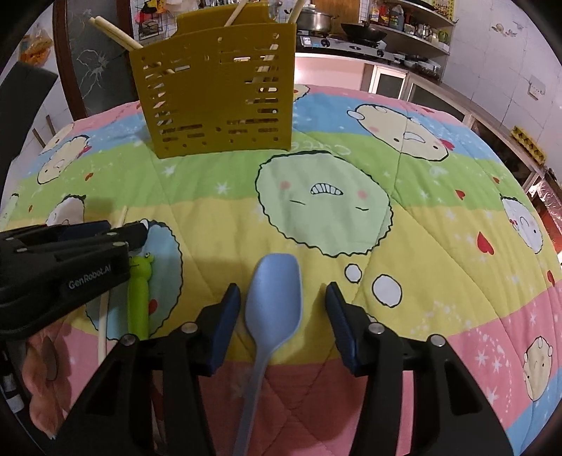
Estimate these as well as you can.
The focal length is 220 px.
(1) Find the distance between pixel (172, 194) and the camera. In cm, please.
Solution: 16.7 cm
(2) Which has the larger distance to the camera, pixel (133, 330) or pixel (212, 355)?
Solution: Pixel (133, 330)
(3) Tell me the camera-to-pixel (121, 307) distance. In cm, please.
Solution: 10.9 cm
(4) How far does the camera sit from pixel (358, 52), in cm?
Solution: 88.0 cm
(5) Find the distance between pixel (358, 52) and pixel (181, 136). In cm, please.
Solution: 128.7 cm
